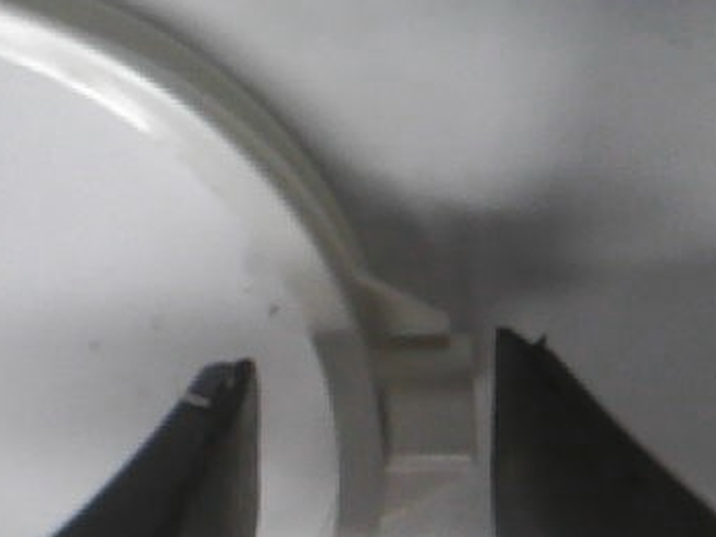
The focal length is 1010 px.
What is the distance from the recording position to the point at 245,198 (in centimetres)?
13.0

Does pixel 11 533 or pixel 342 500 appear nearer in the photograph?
pixel 342 500

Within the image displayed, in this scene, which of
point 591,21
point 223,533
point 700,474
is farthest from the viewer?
point 700,474

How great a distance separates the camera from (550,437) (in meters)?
0.095

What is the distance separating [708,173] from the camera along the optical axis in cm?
13.7

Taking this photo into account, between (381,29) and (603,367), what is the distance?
0.058 meters

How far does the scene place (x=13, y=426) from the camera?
0.520ft

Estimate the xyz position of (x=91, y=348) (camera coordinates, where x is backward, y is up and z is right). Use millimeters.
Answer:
(-153, -12, -40)

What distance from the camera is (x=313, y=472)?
15.8 cm

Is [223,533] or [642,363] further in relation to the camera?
[642,363]

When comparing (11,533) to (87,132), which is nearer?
(87,132)

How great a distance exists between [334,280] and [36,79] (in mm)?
50

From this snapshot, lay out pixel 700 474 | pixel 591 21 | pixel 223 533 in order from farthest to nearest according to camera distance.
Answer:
pixel 700 474 > pixel 591 21 > pixel 223 533

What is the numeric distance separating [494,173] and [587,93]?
1.7cm

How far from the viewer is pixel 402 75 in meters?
0.135

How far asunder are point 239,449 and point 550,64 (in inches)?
2.58

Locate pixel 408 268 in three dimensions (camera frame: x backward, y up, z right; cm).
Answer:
(-14.5, 0.0, 0.7)

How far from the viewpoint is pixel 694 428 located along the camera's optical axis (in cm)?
15.0

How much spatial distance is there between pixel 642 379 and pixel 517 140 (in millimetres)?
40

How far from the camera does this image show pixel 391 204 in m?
0.142

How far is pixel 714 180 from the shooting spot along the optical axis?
137 mm

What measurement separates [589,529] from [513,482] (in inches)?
0.97

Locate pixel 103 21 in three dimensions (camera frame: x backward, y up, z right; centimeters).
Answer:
(-13.1, 3.2, -3.3)
